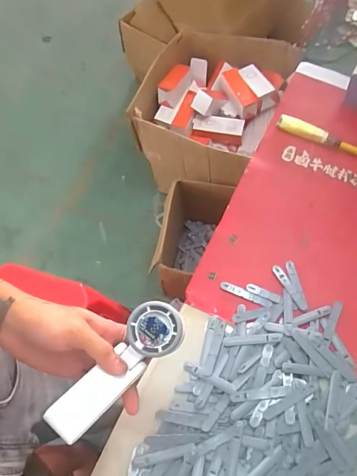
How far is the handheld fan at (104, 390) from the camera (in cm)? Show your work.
Endpoints: (50, 427), (176, 309)
Physical size ≈ 17.9 cm
Apparent size = √((176 - 50)² + (427 - 309)²) = 173 px
Focal length ≈ 370 px
Distance = focal length × physical size / apparent size = 370 × 17.9 / 173 = 38.3 cm
